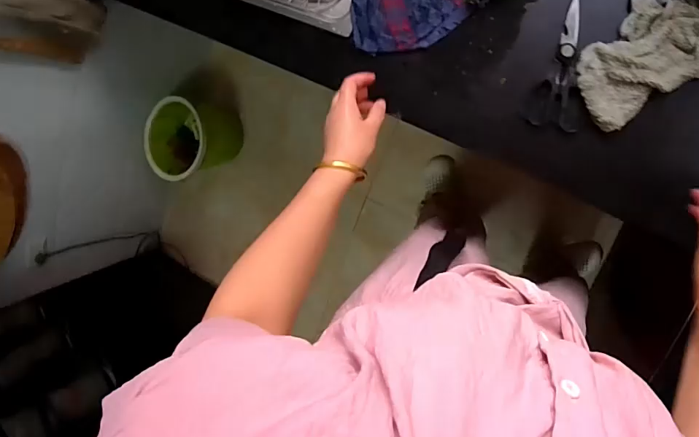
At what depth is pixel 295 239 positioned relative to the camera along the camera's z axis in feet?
1.377

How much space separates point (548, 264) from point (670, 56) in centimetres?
85.4

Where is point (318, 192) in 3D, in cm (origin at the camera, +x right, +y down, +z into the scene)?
(-3.3, -2.7, 47.5)

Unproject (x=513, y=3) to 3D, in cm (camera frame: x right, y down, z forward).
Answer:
(20.9, -29.4, 52.7)

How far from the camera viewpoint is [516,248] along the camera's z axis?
1.245 metres

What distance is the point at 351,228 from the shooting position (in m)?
1.431

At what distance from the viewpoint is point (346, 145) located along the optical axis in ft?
1.685

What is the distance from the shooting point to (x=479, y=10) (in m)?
0.547

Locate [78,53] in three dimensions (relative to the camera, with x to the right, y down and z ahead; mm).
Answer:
(-707, -371, 914)

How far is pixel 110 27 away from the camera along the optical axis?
912mm

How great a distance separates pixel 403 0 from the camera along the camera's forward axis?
0.572 meters

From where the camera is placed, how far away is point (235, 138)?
1486 mm

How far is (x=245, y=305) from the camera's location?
38.2cm

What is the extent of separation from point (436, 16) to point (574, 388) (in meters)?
0.507
